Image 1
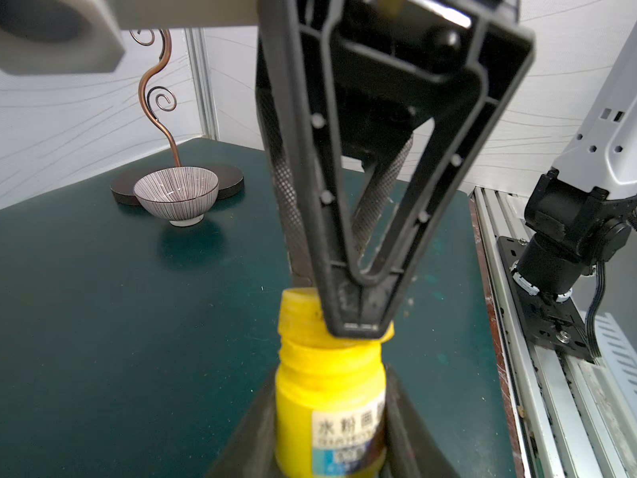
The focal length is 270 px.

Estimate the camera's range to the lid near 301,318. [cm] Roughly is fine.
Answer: 7 centimeters
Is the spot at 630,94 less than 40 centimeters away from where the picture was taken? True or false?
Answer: true
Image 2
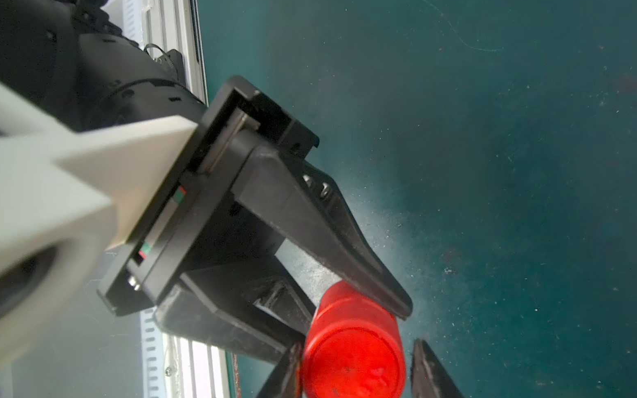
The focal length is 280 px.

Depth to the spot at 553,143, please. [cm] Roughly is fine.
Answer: 21 centimeters
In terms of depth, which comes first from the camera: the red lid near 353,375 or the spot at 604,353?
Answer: the red lid near 353,375
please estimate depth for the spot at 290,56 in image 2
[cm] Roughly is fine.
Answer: 35 centimeters
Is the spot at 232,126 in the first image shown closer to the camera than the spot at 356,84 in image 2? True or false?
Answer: false
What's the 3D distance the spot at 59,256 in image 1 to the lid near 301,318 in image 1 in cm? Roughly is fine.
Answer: 43 centimeters
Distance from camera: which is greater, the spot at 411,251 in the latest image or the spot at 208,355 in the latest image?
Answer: the spot at 208,355 in the latest image
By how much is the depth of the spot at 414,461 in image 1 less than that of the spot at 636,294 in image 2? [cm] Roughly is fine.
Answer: 11 centimeters
